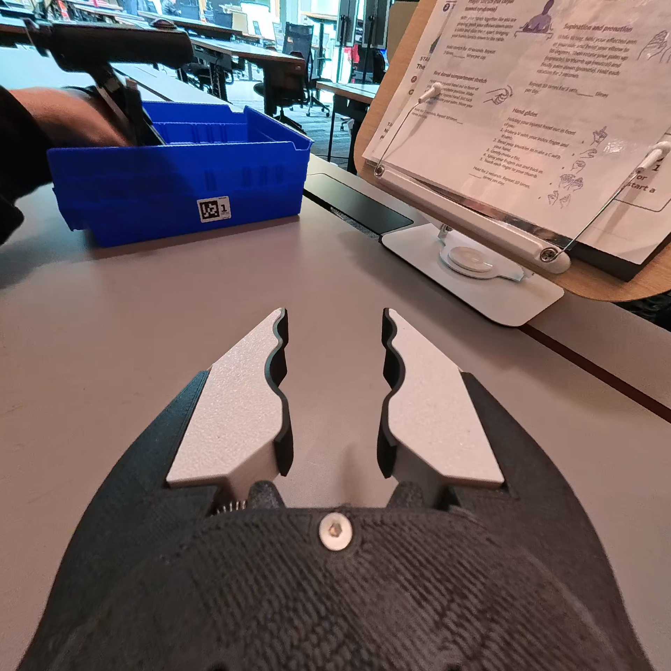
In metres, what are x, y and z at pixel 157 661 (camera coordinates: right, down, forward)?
(-0.023, 0.043, 0.037)

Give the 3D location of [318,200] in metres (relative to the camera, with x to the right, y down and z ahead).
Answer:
(-0.031, -0.247, 0.515)

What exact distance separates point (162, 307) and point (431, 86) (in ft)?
1.157

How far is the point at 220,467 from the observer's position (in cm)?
6.4

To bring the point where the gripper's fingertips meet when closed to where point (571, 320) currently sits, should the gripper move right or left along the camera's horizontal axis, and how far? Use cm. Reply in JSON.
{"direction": "right", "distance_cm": 28.9}

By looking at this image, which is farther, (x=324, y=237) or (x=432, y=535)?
(x=324, y=237)

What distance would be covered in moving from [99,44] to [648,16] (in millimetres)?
439

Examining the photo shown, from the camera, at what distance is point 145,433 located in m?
0.071

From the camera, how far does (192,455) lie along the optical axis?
66mm

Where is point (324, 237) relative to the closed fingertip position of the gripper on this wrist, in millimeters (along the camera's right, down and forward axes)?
(-17, -128, 258)

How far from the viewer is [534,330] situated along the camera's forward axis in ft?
1.061

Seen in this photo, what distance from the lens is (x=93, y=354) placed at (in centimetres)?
22.7

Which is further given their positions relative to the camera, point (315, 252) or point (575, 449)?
point (315, 252)

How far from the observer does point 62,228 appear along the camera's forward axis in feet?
1.124

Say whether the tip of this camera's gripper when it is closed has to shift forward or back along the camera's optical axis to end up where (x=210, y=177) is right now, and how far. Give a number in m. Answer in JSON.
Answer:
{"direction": "forward", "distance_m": 0.182}

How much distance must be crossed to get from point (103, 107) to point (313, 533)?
42.6 centimetres

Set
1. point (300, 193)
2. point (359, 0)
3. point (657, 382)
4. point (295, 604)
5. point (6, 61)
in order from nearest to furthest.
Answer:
point (295, 604) < point (657, 382) < point (300, 193) < point (6, 61) < point (359, 0)

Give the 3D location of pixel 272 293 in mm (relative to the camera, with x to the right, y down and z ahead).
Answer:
(-70, -46, 310)

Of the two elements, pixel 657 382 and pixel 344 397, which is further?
pixel 657 382

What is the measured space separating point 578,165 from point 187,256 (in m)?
0.387

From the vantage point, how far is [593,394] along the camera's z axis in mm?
266

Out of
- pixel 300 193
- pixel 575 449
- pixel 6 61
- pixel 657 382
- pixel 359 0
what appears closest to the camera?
pixel 575 449

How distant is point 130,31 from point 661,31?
425mm

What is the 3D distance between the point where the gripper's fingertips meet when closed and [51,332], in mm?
253

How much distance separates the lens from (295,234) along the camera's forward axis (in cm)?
40.7

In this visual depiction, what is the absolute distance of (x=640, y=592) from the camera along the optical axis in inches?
6.44

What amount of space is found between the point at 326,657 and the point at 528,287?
44.4cm
